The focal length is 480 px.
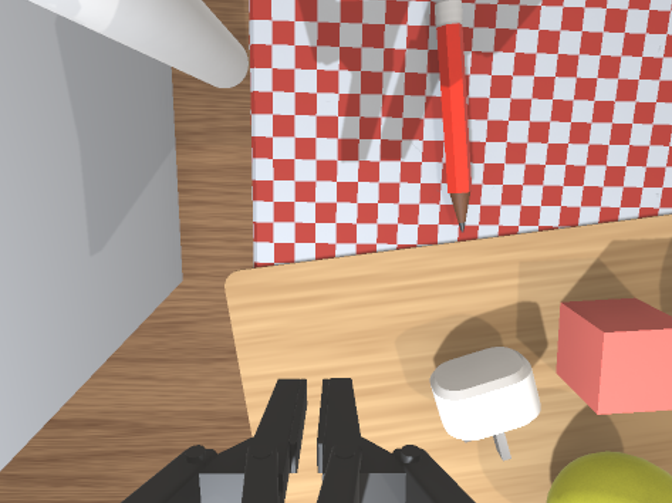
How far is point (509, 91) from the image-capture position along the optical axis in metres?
0.208

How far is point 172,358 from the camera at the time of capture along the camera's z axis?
100.5 cm

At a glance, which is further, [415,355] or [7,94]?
[7,94]

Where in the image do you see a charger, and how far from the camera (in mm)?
[486, 395], 204 mm

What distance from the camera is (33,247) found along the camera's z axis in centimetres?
46.5

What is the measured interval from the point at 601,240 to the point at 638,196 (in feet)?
0.085

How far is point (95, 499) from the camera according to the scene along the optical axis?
1.077 metres

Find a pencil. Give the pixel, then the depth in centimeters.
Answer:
[453, 104], 19.9 centimeters

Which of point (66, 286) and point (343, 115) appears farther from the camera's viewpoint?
point (66, 286)

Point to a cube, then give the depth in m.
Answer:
(622, 355), 0.197 m

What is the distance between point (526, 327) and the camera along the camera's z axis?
233mm

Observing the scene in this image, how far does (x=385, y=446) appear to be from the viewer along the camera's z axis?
246mm

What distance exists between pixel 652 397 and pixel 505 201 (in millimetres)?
103

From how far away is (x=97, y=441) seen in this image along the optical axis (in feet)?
3.425

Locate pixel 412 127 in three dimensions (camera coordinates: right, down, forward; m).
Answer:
(0.034, -0.054, 0.211)

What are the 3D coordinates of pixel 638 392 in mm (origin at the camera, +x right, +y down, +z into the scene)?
(127, 59, 201)

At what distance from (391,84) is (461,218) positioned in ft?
0.214

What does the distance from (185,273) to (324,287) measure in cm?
79.5

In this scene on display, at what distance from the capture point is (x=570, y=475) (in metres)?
0.225

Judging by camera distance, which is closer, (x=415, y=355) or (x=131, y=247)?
(x=415, y=355)
